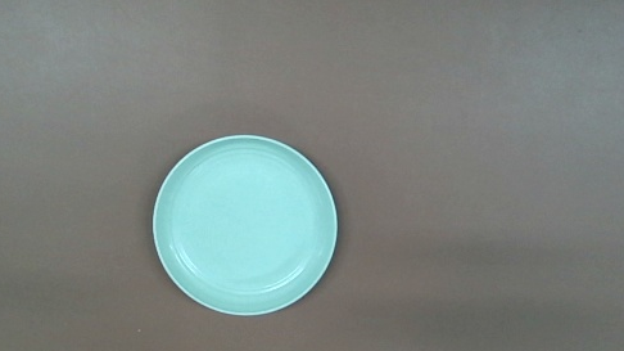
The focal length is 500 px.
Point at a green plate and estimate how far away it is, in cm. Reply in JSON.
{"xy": [245, 226], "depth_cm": 55.7}
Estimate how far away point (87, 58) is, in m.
0.530
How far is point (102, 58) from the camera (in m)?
0.529
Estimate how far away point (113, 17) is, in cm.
52.1
